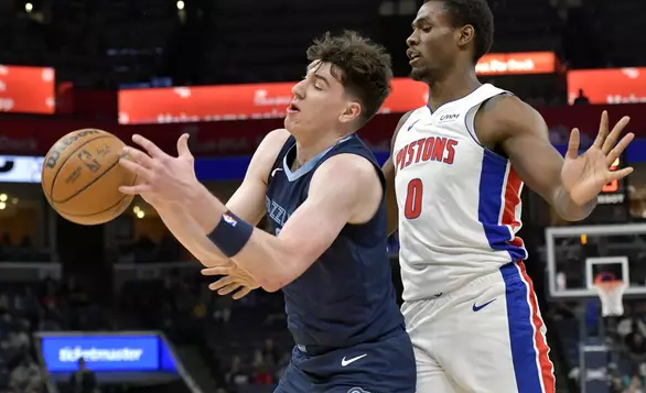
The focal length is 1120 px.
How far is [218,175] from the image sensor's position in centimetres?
1986

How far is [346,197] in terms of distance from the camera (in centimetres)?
354

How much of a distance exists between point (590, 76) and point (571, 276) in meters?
6.52

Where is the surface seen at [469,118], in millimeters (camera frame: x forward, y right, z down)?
(4261, 555, -298)

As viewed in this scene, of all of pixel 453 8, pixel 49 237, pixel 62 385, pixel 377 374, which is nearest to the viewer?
pixel 377 374

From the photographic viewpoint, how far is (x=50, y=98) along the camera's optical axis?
18.7 m

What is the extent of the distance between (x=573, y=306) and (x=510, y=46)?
471 centimetres

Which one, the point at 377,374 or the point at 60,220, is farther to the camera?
the point at 60,220

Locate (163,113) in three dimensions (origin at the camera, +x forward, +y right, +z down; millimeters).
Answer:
(18820, -2674, -1388)

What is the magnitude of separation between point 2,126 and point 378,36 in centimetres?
712

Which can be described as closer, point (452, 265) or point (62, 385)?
point (452, 265)

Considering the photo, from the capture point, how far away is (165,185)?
3.05m

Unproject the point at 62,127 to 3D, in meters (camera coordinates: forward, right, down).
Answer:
(18.17, -4.22, -1.13)

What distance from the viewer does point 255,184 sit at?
4.04 meters

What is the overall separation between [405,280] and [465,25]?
1043 millimetres

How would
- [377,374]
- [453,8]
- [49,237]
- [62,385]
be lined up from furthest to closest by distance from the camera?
[49,237] → [62,385] → [453,8] → [377,374]

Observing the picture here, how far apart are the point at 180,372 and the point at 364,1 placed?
26.7 ft

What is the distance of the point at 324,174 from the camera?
11.7 ft

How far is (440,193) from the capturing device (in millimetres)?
4179

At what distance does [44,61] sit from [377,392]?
17.6 m

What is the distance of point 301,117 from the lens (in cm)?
379

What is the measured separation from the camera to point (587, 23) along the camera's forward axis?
20823 millimetres

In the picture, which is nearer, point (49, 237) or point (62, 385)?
point (62, 385)
